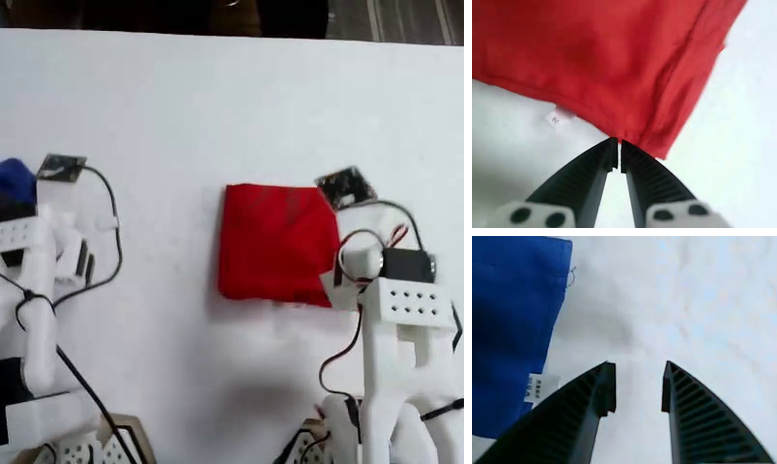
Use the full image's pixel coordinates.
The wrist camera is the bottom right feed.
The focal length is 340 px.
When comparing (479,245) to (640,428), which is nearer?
(479,245)

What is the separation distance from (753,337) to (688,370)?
30 mm

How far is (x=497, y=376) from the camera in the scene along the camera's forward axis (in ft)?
0.445

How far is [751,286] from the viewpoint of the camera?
0.426 ft

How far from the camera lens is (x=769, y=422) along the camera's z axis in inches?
6.12

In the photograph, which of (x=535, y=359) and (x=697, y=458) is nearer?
(x=697, y=458)

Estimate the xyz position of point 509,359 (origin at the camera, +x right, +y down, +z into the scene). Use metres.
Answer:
(-0.044, 0.003, 0.132)

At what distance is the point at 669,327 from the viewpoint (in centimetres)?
13.8

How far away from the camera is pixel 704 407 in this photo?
0.104 metres

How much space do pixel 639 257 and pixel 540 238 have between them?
0.037 m

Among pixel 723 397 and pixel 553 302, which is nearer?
pixel 553 302

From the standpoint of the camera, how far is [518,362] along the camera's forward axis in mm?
134

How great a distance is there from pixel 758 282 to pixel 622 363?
0.064 meters

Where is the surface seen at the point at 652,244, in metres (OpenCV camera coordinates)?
(0.010, -0.040, 0.124)

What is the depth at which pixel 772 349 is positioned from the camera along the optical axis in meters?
0.140

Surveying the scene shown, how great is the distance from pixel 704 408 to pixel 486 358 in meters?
0.082

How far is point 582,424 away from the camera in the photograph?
0.099 meters
